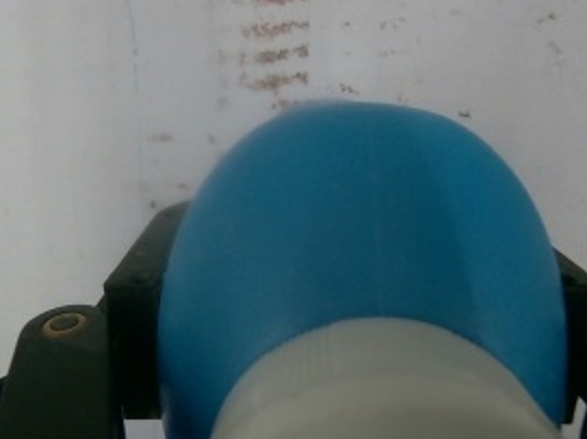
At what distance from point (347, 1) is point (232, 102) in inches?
2.66

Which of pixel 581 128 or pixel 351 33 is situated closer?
pixel 351 33

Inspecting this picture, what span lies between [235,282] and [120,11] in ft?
0.594

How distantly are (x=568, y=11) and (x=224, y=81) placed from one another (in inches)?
6.42

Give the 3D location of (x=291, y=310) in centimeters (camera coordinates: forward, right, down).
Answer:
(6.7, 0.0, 1.3)

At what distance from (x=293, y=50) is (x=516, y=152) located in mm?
120

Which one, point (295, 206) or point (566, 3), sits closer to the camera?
point (295, 206)

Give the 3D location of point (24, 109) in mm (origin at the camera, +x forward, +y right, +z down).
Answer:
(214, -126, -52)

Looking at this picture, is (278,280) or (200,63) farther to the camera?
(200,63)

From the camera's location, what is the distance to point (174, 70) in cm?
20.9

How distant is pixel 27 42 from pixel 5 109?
0.108 ft

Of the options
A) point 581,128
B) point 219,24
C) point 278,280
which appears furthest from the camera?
point 581,128

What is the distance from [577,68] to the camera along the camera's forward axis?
0.222 m

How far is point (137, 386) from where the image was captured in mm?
81

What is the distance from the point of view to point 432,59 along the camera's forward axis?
0.693 ft

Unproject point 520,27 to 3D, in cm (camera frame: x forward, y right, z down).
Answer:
(21.6, 10.5, -8.9)

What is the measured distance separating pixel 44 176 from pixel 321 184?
0.631 ft

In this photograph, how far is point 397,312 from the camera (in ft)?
0.220

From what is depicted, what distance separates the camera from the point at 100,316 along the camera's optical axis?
0.074m

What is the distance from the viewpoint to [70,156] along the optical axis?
0.218 metres

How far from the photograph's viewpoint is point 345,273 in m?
0.069

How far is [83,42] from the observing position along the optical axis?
20.7cm

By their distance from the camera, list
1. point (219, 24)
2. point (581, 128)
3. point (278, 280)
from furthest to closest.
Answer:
point (581, 128)
point (219, 24)
point (278, 280)
